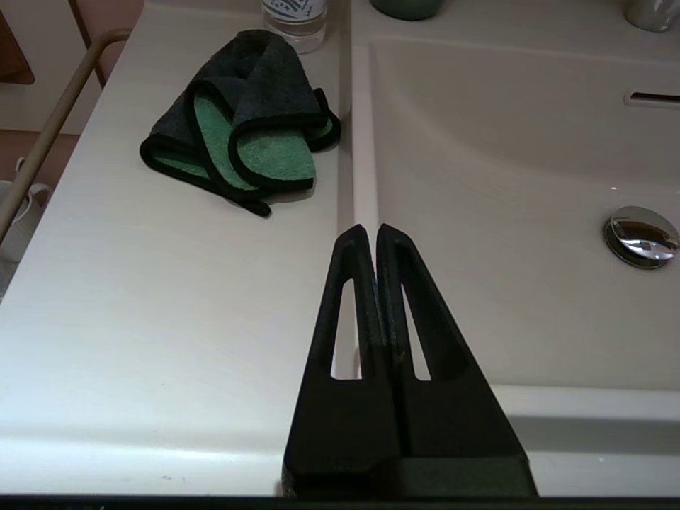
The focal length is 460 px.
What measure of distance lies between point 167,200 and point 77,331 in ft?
0.380

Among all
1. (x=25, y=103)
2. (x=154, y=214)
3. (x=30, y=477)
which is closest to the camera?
(x=30, y=477)

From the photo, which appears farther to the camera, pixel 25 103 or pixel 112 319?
pixel 25 103

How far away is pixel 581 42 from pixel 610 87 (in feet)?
0.170

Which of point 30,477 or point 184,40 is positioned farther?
point 184,40

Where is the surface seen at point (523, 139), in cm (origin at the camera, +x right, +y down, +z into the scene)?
(19.0, -12.1, 48.0)

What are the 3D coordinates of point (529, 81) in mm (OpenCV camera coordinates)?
(184, -169, 449)

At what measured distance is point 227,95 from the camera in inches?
14.32

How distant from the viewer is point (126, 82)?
416 mm

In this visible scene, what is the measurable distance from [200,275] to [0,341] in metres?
0.125

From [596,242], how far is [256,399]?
358 mm

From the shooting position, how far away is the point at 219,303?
1.001 feet

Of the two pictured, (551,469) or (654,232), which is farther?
(654,232)

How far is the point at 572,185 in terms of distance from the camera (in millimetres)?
489

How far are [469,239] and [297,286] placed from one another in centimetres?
18.2

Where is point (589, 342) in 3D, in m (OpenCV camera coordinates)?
(0.203, 0.071, 0.374)

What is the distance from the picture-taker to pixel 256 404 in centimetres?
26.9

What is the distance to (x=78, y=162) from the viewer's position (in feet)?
1.160

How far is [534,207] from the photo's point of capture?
0.463 metres

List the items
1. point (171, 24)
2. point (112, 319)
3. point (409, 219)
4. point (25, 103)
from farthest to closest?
point (25, 103), point (171, 24), point (409, 219), point (112, 319)

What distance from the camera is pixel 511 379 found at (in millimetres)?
343

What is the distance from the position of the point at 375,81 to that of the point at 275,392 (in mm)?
278

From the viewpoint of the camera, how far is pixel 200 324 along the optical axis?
0.967 feet
